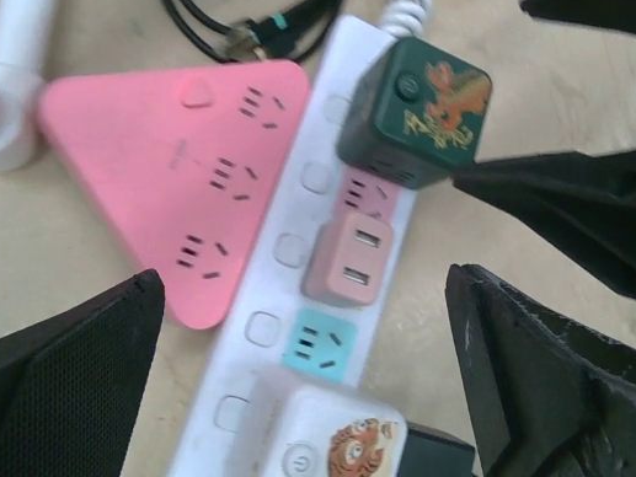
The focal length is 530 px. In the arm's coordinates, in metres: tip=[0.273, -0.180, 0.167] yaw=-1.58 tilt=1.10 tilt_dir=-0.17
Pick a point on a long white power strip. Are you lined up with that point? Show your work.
Long white power strip: at (255, 341)
Going straight down, the gripper lands at: (247, 290)
Error right in the picture ~ 0.004 m
Error up in the picture ~ -0.024 m
Picture right, in the arm's axes = (cos(yaw), sin(yaw)) = (cos(-1.58), sin(-1.58)) = (-0.009, -1.000)
Picture up, in the arm's axes = (-sin(yaw), cos(yaw)) = (1.000, -0.009)
Move = error right * picture right + error up * picture up = 0.004 * (-0.009, -1.000) + (-0.024) * (1.000, -0.009) = (-0.024, -0.004) m
Goal = tip + move = (0.273, -0.180) + (-0.024, -0.004) = (0.249, -0.184) m
Length of the move = sqrt((-0.024)**2 + (-0.004)**2) = 0.024 m
Lined up (within 0.02 m)? 0.024 >= 0.02, so no
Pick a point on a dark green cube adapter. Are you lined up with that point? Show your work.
Dark green cube adapter: at (415, 121)
Going straight down, the gripper lands at: (247, 290)
Error right in the picture ~ 0.064 m
Error up in the picture ~ 0.077 m
Picture right, in the arm's axes = (cos(yaw), sin(yaw)) = (cos(-1.58), sin(-1.58)) = (-0.009, -1.000)
Picture up, in the arm's axes = (-sin(yaw), cos(yaw)) = (1.000, -0.009)
Move = error right * picture right + error up * picture up = 0.064 * (-0.009, -1.000) + 0.077 * (1.000, -0.009) = (0.076, -0.065) m
Goal = tip + move = (0.273, -0.180) + (0.076, -0.065) = (0.349, -0.245) m
Length of the move = sqrt(0.076**2 + (-0.065)**2) = 0.100 m
Lined up (within 0.02 m)? 0.100 >= 0.02, so no
